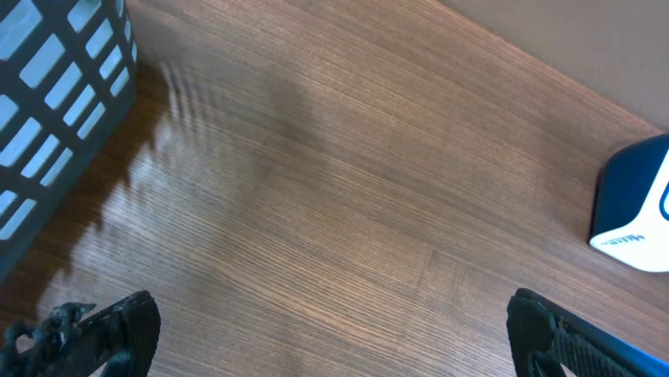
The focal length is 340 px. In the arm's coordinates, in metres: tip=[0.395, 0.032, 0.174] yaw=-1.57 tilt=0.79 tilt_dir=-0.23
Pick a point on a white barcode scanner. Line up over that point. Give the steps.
White barcode scanner: pixel (630, 214)
Spot straight below the gripper: (280, 301)
Gap right in the image ≈ 0.316 m
Gap up in the image ≈ 0.078 m
Image right, in the arm's axes = (cos(yaw), sin(yaw)) = (cos(-1.57), sin(-1.57)) = (0.001, -1.000)
Image up, in the arm's axes = (-sin(yaw), cos(yaw)) = (1.000, 0.001)
Move = gap right × image right + gap up × image up = 0.316 × (0.001, -1.000) + 0.078 × (1.000, 0.001) = (0.078, -0.316) m
New position = tip + move = (0.395, 0.032) + (0.078, -0.316) = (0.473, -0.284) m
Distance to move = √(0.078² + (-0.316)²) = 0.325 m
Already lined up (within 0.02 m)? 0.325 ≥ 0.02, so no
